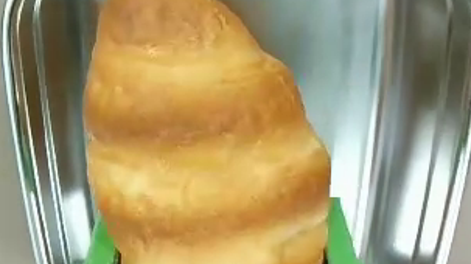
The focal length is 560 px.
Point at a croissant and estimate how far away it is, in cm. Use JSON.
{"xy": [210, 162], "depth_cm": 10.4}
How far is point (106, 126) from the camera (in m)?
0.107
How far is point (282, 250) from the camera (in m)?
0.106
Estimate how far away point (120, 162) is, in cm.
10.6
